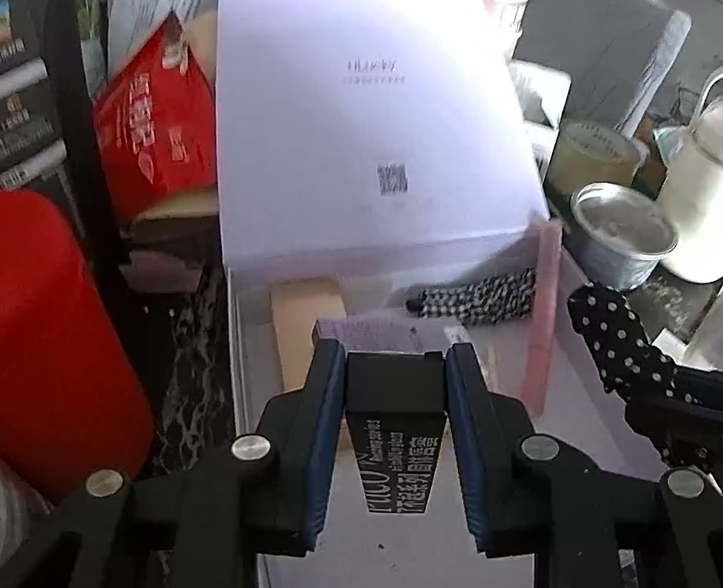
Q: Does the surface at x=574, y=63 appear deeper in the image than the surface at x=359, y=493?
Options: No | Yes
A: Yes
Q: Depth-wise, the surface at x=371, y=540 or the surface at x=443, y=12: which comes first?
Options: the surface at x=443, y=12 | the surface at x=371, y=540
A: the surface at x=371, y=540
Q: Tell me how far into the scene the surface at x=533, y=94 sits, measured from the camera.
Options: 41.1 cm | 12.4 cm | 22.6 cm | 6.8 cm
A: 41.1 cm
